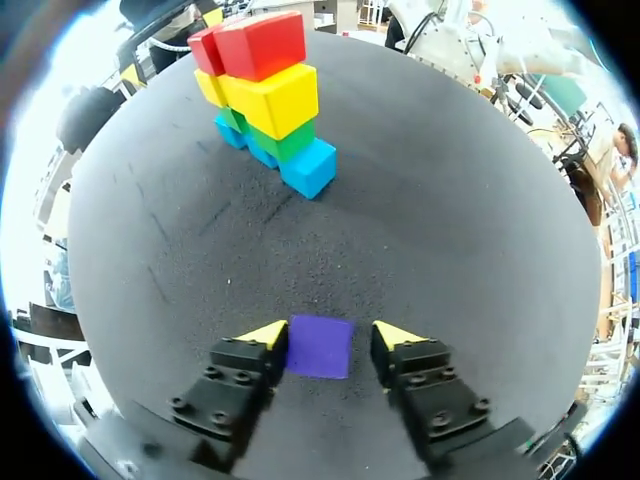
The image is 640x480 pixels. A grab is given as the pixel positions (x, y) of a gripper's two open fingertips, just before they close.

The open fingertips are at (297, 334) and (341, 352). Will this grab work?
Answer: No

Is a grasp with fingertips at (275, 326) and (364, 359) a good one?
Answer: Yes

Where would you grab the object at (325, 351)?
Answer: [[281, 339], [364, 342]]

